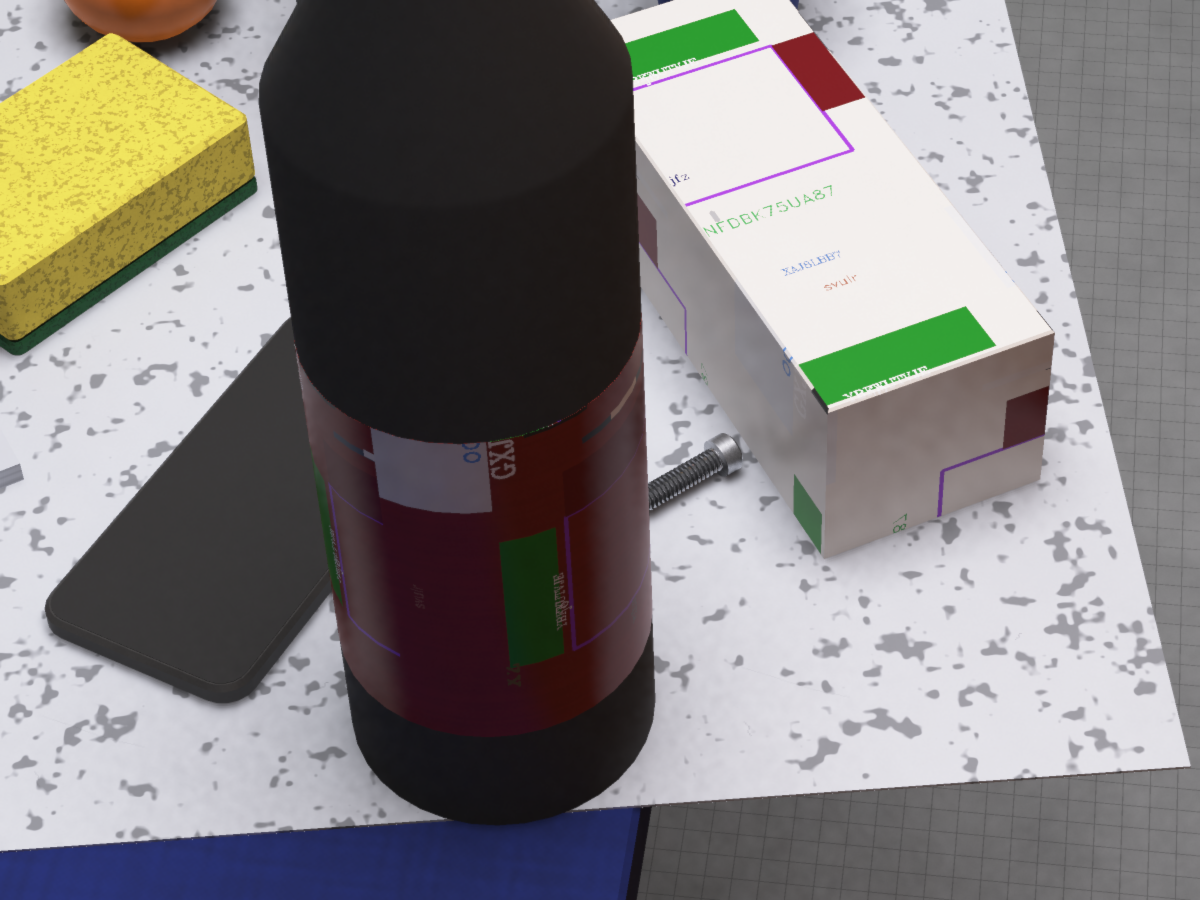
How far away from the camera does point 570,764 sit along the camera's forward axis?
849 mm

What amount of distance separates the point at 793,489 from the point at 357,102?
280 mm

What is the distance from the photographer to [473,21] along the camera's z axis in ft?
2.23

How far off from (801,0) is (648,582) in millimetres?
338

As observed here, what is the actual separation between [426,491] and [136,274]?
0.29m

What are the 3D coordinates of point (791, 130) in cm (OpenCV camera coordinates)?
(6.0, -10.0, 96.1)

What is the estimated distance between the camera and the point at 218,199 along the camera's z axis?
1.03 m

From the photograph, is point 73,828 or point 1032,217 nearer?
point 73,828

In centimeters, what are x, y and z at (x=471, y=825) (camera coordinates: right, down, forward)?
(-3.6, 10.5, 86.2)

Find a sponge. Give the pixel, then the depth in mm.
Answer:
[106, 181], 1001 mm

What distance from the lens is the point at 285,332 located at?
0.99m

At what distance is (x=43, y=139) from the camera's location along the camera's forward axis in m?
1.02

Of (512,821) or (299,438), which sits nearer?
(512,821)

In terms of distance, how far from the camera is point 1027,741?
874 millimetres

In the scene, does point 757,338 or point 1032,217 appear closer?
point 757,338

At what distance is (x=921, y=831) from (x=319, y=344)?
1138 millimetres

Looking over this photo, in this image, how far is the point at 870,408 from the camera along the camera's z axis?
2.900 feet

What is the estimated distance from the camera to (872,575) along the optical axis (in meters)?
0.92

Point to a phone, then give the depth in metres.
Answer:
(211,546), 0.925 metres
